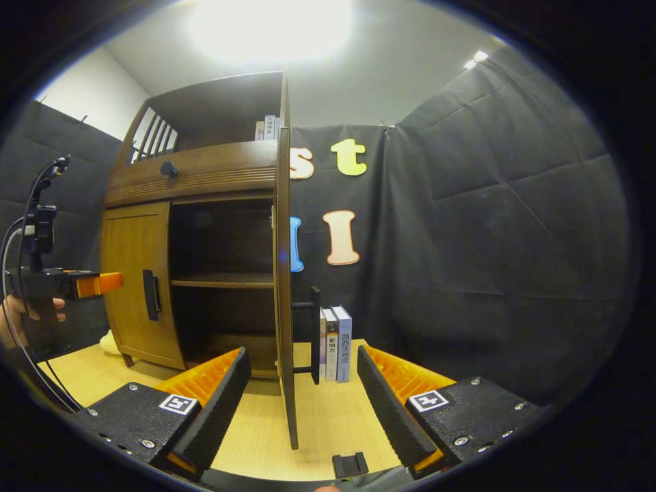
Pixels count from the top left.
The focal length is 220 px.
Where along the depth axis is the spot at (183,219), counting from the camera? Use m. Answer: 0.513 m
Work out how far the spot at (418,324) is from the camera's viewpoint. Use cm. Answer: 74.9 cm
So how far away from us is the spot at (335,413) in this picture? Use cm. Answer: 37.9 cm
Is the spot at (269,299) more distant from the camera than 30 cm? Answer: yes
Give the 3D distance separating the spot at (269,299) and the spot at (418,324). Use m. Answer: 0.592 m
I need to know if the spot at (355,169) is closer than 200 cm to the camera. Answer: yes
